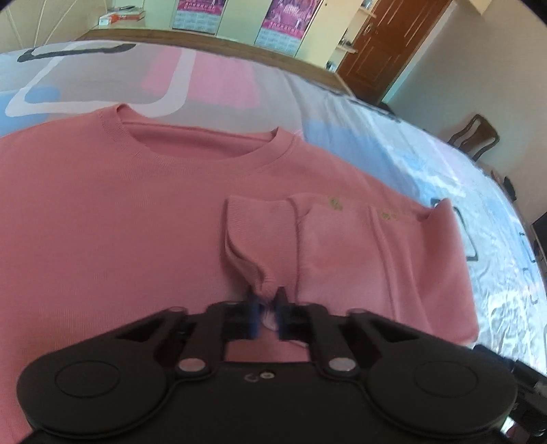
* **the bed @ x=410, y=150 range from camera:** 36.5 cm
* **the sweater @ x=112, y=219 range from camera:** 14.0 cm
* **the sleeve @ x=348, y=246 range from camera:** 18.6 cm
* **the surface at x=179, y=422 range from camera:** 4.0 cm
